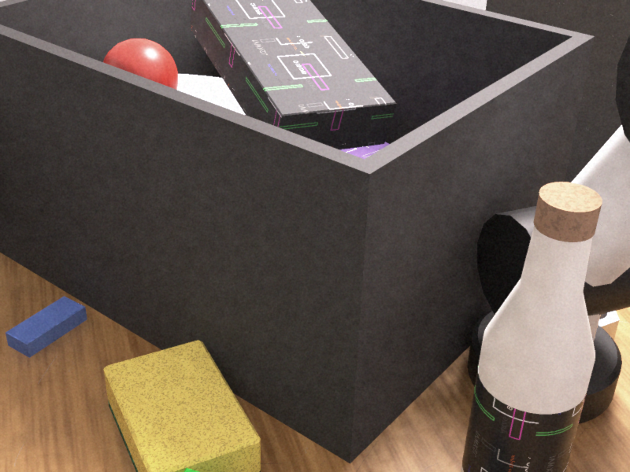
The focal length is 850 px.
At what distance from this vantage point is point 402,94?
2.544 feet

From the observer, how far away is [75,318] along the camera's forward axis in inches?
26.76

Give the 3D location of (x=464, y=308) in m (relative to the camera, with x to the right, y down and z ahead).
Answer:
(0.112, 0.055, 0.637)

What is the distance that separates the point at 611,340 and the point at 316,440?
0.235 meters

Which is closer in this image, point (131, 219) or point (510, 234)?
point (510, 234)

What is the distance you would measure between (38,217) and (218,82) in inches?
8.81

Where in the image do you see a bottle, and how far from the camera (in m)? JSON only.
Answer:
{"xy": [538, 346], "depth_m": 0.435}

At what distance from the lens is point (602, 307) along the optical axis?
0.569 meters

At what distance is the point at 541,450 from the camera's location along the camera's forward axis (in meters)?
0.465

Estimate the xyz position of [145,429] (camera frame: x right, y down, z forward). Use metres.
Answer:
(-0.108, 0.123, 0.541)

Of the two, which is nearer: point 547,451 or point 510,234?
point 547,451

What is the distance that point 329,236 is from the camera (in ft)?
1.612

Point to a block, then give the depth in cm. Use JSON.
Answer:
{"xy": [46, 326], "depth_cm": 66.1}

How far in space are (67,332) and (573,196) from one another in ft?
1.406

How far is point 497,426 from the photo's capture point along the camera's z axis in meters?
0.467

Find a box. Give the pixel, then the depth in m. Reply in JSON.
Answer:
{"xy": [293, 70], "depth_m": 0.621}

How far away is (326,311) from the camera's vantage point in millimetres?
520

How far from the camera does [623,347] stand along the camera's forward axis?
0.681 m

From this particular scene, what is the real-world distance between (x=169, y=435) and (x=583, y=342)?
26.1 cm

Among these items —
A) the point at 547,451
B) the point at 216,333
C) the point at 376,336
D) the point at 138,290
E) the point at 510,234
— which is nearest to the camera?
the point at 547,451
